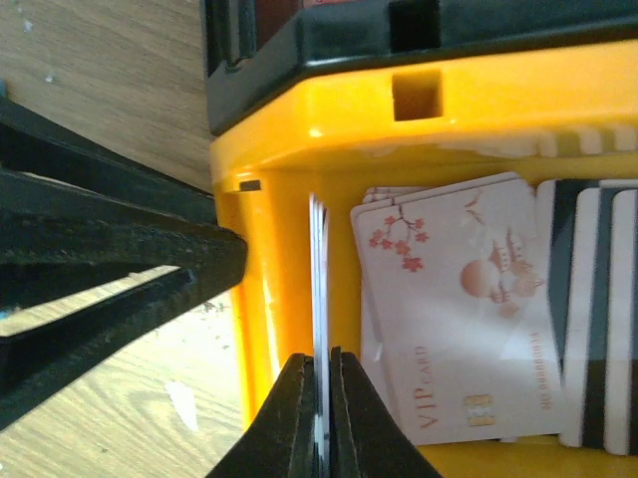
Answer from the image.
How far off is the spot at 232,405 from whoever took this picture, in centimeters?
15.9 centimeters
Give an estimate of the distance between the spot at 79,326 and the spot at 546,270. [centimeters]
13.4 centimeters
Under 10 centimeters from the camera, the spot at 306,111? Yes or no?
Yes
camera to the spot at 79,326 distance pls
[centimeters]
9.5 centimeters
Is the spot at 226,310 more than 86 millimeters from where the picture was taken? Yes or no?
Yes
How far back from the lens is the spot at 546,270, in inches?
4.8 inches
